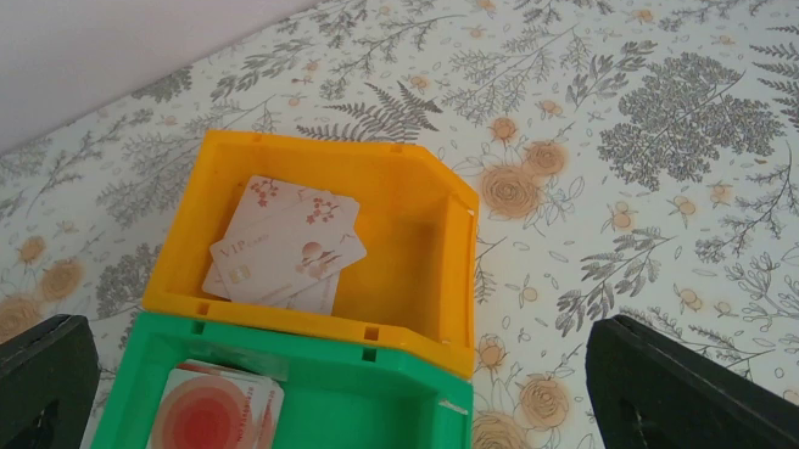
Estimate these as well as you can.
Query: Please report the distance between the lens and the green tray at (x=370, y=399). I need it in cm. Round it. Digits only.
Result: 31
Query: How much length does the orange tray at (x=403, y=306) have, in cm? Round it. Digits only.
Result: 18
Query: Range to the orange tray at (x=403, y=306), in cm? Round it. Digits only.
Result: 34
